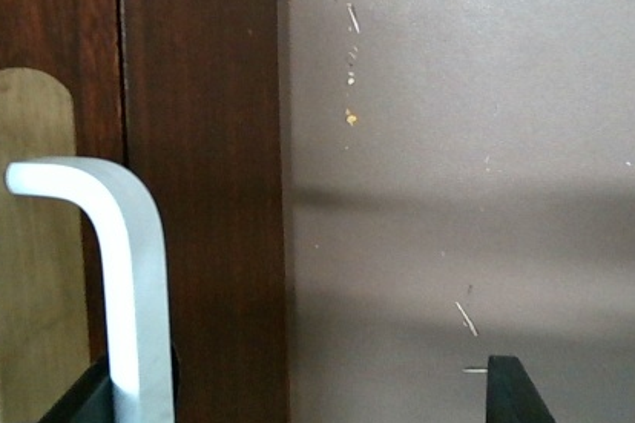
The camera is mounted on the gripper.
In gripper terms, how much left/right and up/down until the tool tip points at the handle at pixel (131,291)?
Answer: left: 3.8 centimetres, then up: 3.3 centimetres
